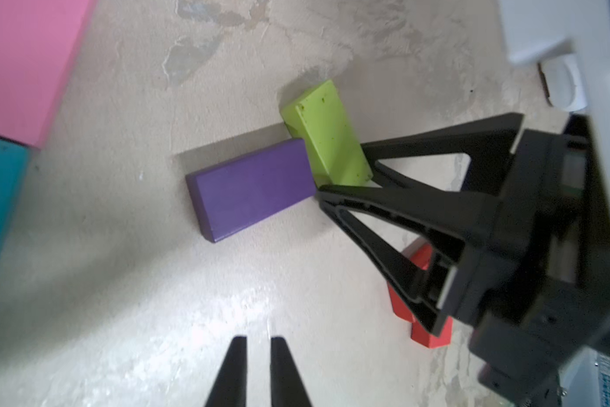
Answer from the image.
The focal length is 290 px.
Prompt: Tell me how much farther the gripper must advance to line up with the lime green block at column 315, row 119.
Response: 88 mm

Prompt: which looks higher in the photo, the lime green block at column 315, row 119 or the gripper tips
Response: the lime green block at column 315, row 119

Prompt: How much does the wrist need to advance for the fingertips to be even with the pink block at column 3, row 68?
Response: 31 mm

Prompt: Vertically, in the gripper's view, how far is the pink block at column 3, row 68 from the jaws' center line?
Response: 78 mm up

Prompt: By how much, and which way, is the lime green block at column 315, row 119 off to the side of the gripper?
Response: 27 mm right

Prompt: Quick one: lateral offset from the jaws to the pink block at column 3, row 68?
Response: 78 mm left

